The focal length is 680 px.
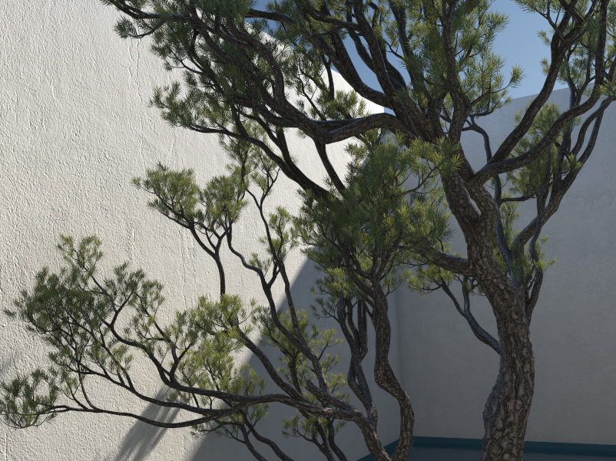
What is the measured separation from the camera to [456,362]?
5639 mm

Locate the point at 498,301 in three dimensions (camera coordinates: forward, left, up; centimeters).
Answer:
(264, -75, -28)

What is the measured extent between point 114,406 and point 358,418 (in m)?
1.14

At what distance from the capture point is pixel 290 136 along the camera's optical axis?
4718mm

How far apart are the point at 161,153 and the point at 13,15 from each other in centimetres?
94

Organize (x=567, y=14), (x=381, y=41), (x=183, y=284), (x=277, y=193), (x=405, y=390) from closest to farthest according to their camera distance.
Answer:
(x=567, y=14), (x=381, y=41), (x=183, y=284), (x=277, y=193), (x=405, y=390)

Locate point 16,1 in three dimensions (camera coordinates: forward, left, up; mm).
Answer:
(2938, 1206, 941)

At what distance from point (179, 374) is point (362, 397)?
1022mm

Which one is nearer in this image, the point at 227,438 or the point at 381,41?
the point at 381,41

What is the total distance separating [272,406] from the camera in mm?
4154

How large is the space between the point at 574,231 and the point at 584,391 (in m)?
1.24

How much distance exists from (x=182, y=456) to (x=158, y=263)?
39.4 inches

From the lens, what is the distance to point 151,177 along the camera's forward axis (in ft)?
8.29

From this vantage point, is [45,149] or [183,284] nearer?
[45,149]

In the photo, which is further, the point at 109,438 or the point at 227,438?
the point at 227,438

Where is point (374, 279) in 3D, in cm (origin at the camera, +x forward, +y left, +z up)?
(223, -22, -16)

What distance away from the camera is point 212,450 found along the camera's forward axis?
3.62 meters

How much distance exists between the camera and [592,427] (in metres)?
5.06

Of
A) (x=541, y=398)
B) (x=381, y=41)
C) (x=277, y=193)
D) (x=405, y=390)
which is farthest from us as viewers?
(x=405, y=390)

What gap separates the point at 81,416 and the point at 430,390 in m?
3.53

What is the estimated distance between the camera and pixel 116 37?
3.41 m

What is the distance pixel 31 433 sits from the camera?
8.85ft

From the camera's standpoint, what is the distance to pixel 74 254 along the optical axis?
8.94 feet
